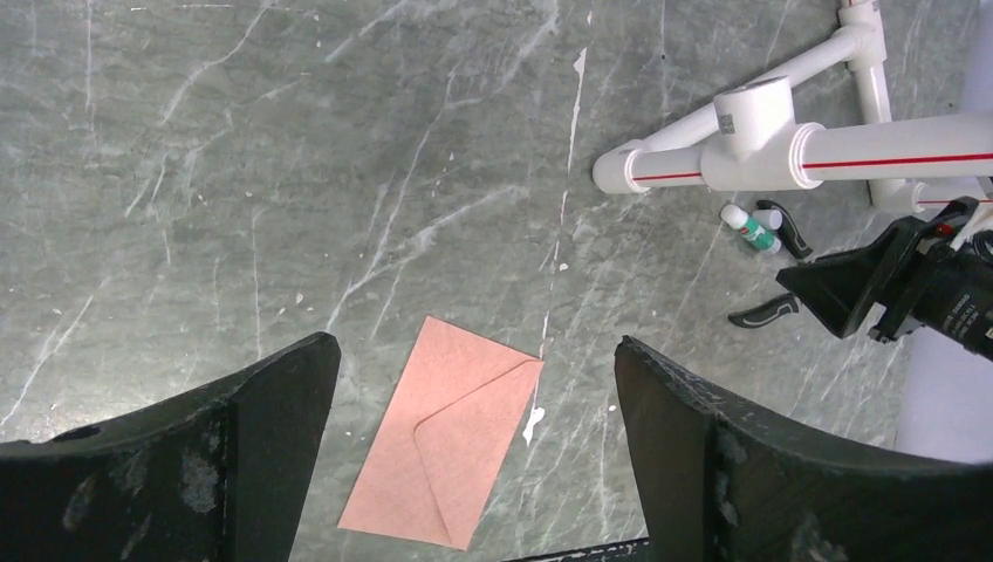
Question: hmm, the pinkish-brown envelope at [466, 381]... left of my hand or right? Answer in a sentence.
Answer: The side of the gripper that the pinkish-brown envelope is on is the left.

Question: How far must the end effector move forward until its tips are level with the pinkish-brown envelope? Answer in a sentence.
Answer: Only counting the approach direction, the pinkish-brown envelope is forward of the fingertip plane by 0.108 m.

